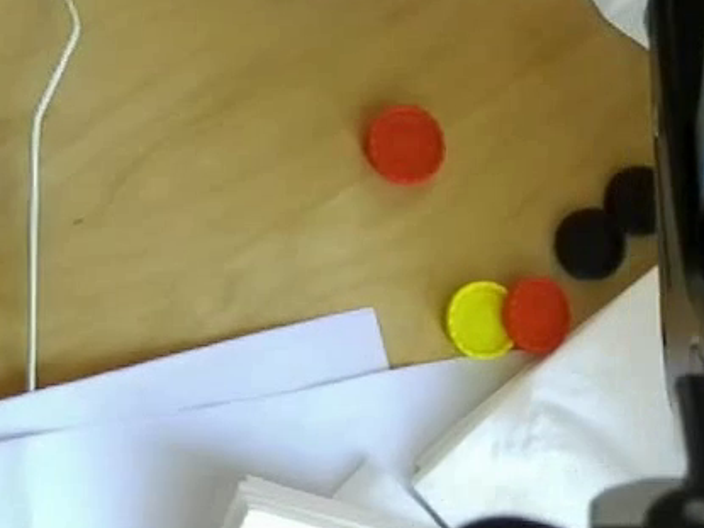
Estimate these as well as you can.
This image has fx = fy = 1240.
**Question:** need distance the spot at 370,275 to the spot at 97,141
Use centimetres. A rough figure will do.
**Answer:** The segment joining the spot at 370,275 and the spot at 97,141 has a length of 11 cm.

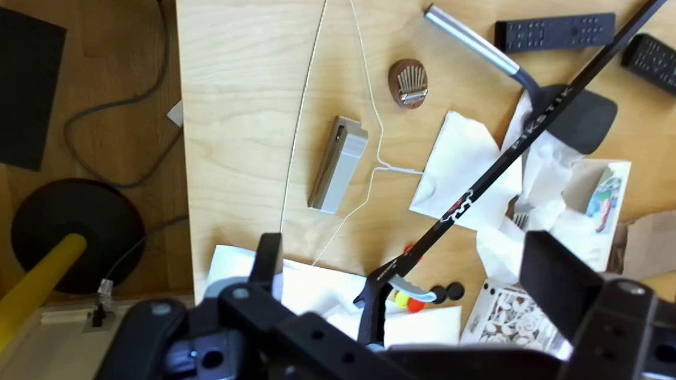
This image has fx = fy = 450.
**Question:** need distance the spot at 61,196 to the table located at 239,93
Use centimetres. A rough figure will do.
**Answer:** The segment joining the spot at 61,196 and the table located at 239,93 has a length of 92 cm.

